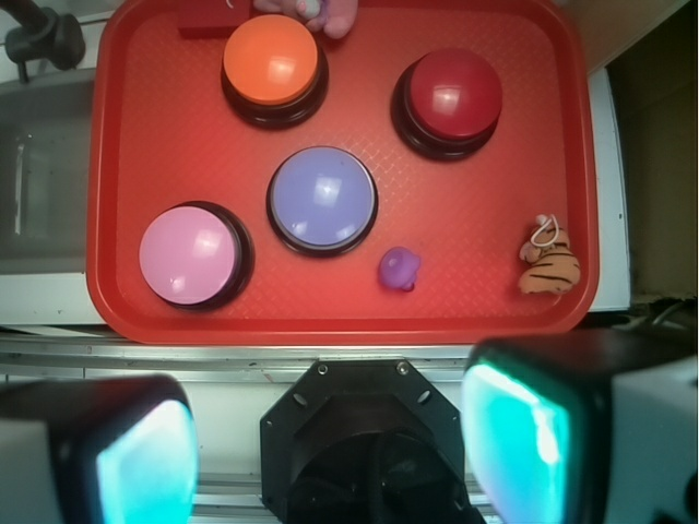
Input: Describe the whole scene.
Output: A red tray holds four round dome-shaped buttons in orange, red, lavender and pink, along with a small purple object and a striped orange toy. A pink and purple toy and a red block sit at the tray's far edge, and a grey sink with a dark tap is to the left. The black gripper, with glowing blue-green fingertips, is at the bottom of the view.
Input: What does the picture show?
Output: It shows a robot gripper's view of a red tray holding four colourful round buttons and a few small toys, beside a sink.
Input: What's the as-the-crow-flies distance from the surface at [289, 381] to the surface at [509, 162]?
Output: Around 243 mm.
